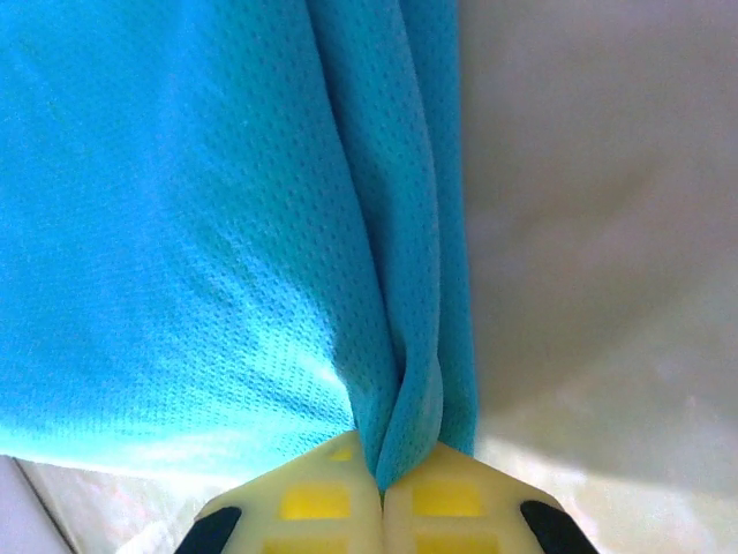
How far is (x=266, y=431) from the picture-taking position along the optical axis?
0.349 ft

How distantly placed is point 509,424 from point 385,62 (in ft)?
0.231

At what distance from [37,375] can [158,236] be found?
0.071 metres

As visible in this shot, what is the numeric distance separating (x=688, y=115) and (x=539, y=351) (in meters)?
0.043

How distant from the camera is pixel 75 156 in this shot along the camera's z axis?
107 mm

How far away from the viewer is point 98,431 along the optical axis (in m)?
0.124

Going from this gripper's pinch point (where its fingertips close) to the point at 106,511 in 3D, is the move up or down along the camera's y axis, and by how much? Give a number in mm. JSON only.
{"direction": "down", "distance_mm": 122}

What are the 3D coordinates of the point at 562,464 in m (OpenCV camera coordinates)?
(0.037, 0.037, 0.087)

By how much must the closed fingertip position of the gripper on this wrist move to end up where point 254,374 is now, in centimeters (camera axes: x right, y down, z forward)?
(-2.7, -1.6, 0.3)

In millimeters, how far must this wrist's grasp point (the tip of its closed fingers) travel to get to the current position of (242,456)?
45

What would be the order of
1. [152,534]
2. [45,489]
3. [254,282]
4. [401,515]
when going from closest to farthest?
[401,515] → [254,282] → [152,534] → [45,489]

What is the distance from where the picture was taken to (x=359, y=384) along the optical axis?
0.251 feet

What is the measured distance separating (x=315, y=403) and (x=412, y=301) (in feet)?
0.120

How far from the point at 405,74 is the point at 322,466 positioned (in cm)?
6.3

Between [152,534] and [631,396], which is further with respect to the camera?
[152,534]

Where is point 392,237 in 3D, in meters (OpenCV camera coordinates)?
(0.003, -0.006, 0.072)

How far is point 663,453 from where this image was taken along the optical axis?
0.075 metres

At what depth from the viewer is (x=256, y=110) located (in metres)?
0.069

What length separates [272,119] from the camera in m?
0.069

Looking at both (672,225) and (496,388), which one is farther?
(496,388)

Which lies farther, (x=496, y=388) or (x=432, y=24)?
(x=496, y=388)

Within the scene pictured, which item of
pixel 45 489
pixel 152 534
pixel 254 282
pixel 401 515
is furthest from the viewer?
pixel 45 489

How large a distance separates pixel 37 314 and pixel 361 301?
10.6cm

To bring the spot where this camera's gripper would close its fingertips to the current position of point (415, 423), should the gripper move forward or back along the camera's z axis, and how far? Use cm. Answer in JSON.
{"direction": "back", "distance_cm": 2.0}

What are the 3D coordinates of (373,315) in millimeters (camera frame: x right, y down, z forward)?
(0, 6, 75)

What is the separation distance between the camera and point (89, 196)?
0.109 meters

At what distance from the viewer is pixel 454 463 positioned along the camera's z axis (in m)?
0.075
